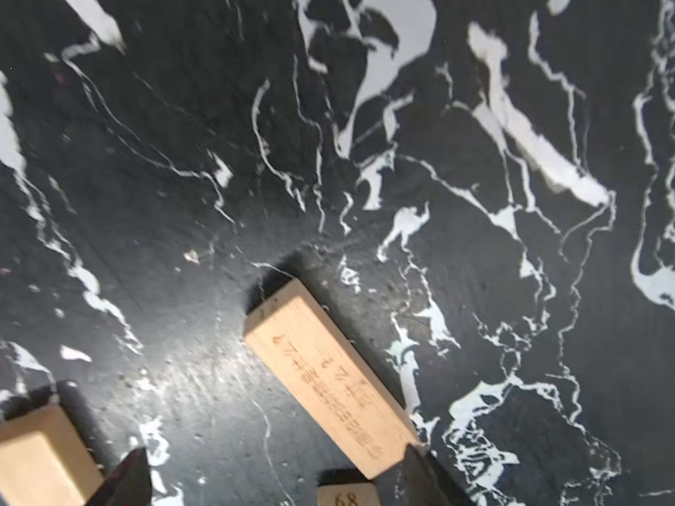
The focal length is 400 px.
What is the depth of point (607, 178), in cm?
13.7
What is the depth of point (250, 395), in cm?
16.1
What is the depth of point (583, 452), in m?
0.17
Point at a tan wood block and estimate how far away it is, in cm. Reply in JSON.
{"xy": [295, 340], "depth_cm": 13.7}
